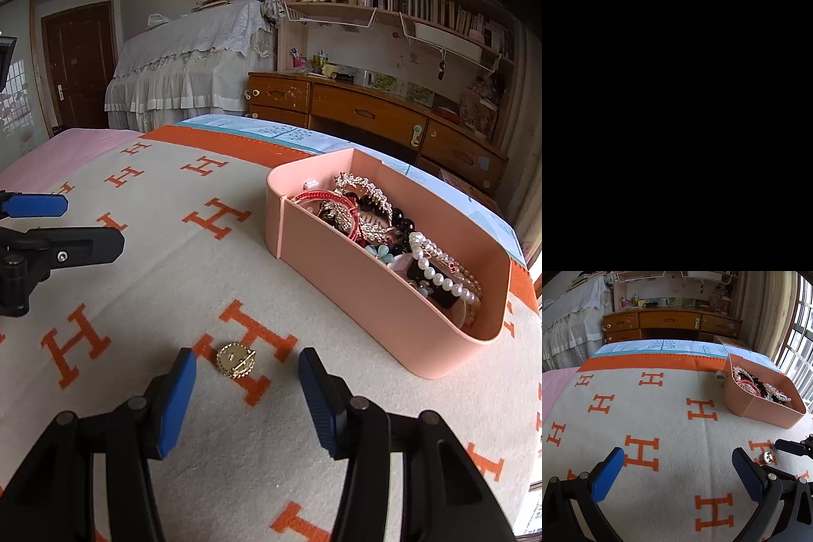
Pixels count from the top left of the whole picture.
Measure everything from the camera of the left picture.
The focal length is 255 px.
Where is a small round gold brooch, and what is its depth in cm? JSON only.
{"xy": [235, 361], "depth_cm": 12.4}
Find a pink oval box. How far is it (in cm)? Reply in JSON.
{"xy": [350, 292], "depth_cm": 13.3}
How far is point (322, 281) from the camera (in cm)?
15.0
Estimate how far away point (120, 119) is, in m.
1.626
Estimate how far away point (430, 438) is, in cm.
5.1
